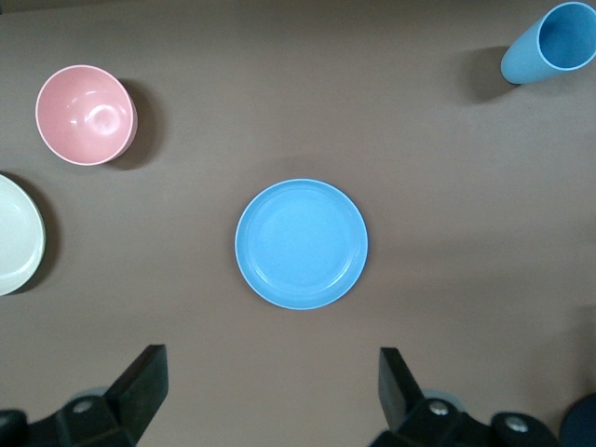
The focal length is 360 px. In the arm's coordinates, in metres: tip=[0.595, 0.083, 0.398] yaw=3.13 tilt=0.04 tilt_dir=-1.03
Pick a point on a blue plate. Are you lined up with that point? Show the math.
Blue plate: at (301, 233)
Where the gripper would land: (297, 243)
Offset right in the picture ≈ 0.007 m
Offset up in the picture ≈ 0.017 m
Picture right, in the arm's axes = (cos(yaw), sin(yaw)) = (cos(3.13), sin(3.13)) = (-1.000, 0.012)
Picture up, in the arm's axes = (-sin(yaw), cos(yaw)) = (-0.012, -1.000)
Move = offset right × picture right + offset up × picture up = 0.007 × (-1.000, 0.012) + 0.017 × (-0.012, -1.000) = (-0.007, -0.017) m
New position = tip + move = (0.595, 0.083) + (-0.007, -0.017) = (0.588, 0.066) m
Distance to move = √((-0.007)² + (-0.017)²) = 0.018 m
Lined up (within 0.02 m)? 0.018 < 0.02, so yes
